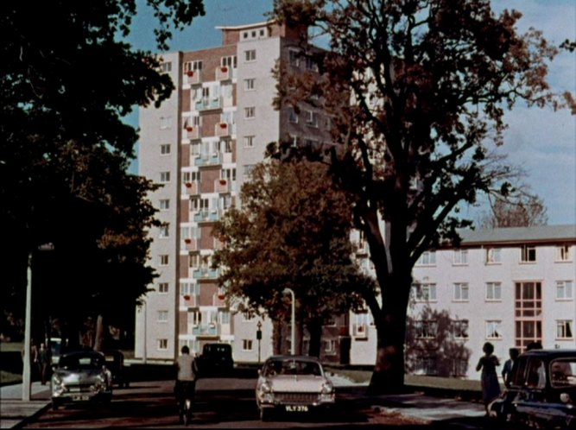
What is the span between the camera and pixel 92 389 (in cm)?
3108

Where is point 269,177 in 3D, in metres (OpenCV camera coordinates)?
(-1.29, -2.55, 74.56)

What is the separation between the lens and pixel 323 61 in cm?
3778

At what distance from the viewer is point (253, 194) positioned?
7269cm

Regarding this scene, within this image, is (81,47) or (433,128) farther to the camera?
(433,128)

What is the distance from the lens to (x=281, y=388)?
25891 mm

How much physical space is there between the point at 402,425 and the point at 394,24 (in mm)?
16235

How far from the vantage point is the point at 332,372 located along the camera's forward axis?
67.9 metres

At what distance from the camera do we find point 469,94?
37719 millimetres

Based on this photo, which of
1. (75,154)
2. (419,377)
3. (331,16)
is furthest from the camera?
(419,377)

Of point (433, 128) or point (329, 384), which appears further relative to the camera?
point (433, 128)

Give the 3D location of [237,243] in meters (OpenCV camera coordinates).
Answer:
(-3.37, 1.89, 73.88)

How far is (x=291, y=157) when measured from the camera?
38.6 meters

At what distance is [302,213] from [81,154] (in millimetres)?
24407

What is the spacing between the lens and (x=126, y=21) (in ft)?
84.3

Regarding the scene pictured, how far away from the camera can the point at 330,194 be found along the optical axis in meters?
64.0

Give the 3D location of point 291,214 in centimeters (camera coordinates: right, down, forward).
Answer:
(22, -3, 6938)

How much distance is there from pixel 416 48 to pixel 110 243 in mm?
30040

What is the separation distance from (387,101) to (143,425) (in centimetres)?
1741

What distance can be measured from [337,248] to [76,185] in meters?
31.2

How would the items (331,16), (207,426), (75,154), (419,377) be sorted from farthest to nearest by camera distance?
(419,377) → (75,154) → (331,16) → (207,426)

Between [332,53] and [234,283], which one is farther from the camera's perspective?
[234,283]

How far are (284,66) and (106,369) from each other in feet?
46.0
